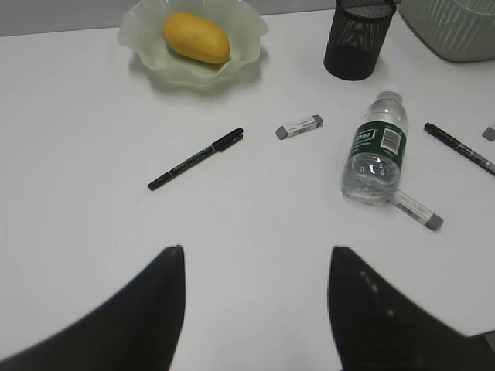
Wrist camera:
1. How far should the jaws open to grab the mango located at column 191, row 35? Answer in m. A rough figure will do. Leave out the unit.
0.06
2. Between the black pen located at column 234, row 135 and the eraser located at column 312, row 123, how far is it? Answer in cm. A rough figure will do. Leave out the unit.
11
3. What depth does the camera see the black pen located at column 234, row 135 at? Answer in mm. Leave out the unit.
489
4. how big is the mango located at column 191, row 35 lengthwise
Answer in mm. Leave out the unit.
110
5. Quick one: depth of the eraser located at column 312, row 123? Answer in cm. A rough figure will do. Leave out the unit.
51
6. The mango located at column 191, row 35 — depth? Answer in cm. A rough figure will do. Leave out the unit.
55
